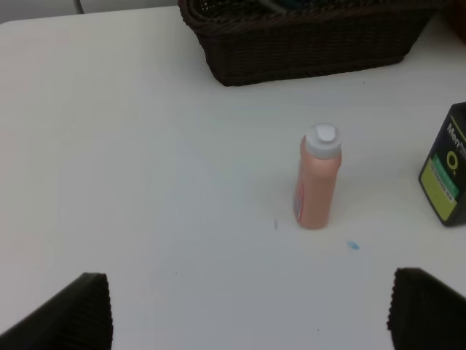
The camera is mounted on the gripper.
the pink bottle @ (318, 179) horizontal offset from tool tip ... Right 6.4 cm
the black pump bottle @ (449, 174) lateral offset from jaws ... Right 18.2 cm
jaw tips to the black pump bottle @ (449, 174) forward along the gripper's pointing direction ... 25.3 cm
